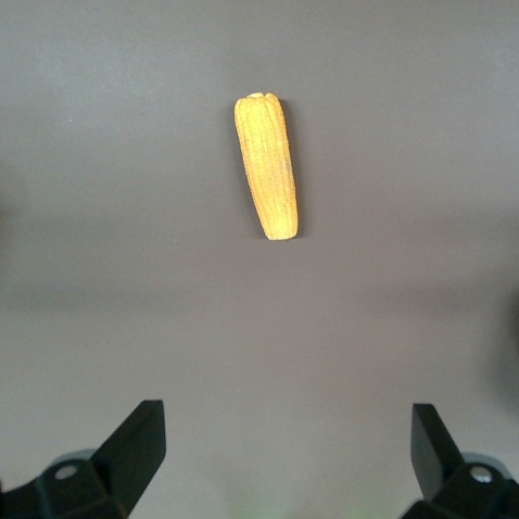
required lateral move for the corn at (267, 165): left
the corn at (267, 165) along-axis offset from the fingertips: 28.6 centimeters
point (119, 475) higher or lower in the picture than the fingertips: lower
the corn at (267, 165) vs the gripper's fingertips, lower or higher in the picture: higher
